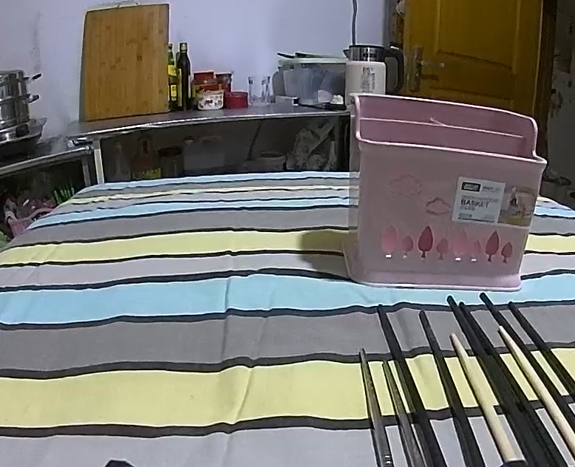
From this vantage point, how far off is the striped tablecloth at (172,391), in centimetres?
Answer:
The depth is 22.9 cm.
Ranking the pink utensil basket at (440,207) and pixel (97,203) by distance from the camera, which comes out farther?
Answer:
Pixel (97,203) lies farther out.
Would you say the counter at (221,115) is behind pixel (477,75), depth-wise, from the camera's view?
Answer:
No
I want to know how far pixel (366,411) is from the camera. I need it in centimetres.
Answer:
I'd estimate 21.4 cm.
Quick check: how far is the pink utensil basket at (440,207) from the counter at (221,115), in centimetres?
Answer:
Around 115.6 cm.
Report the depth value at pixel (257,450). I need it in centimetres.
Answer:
I'd estimate 19.0 cm.
